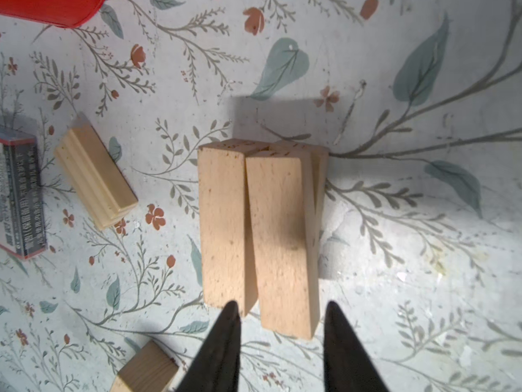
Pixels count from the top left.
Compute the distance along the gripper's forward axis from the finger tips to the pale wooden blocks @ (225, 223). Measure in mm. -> 39 mm
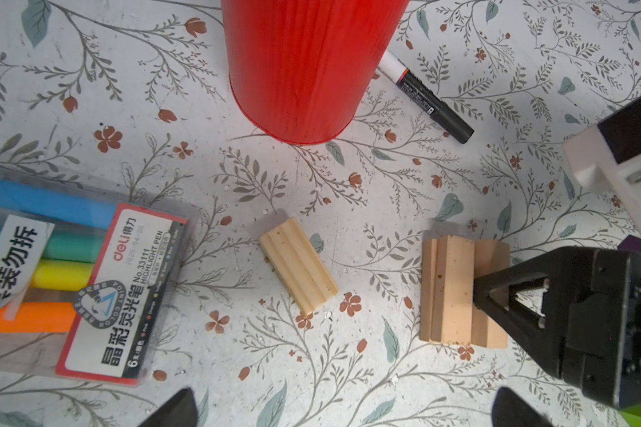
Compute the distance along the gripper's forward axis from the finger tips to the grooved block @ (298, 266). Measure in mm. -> 115 mm
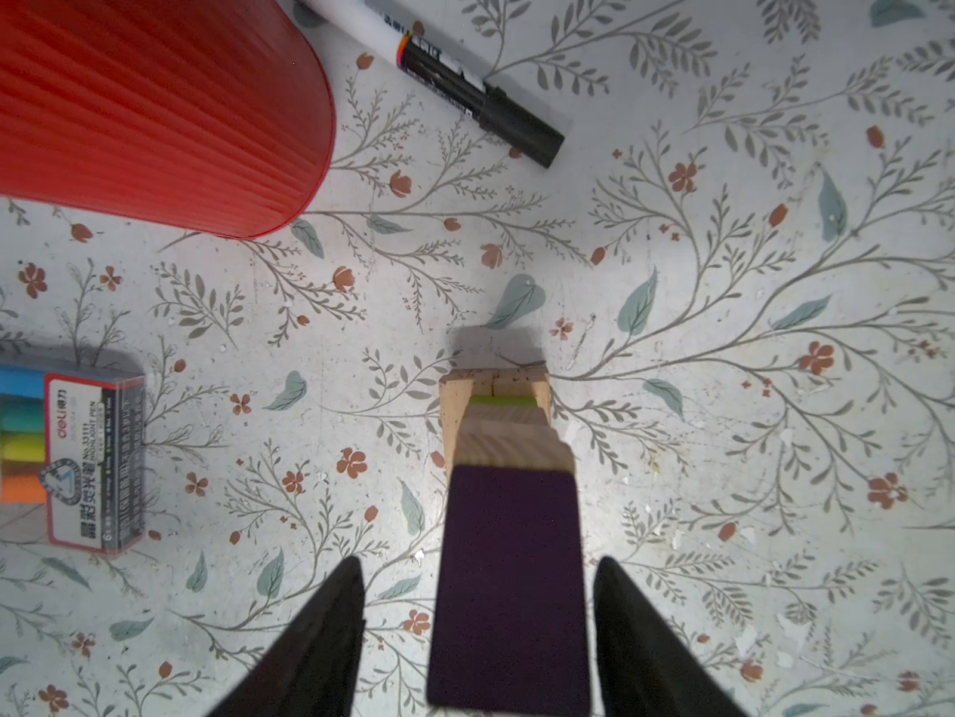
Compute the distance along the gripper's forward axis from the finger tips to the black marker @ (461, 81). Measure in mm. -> 146 mm
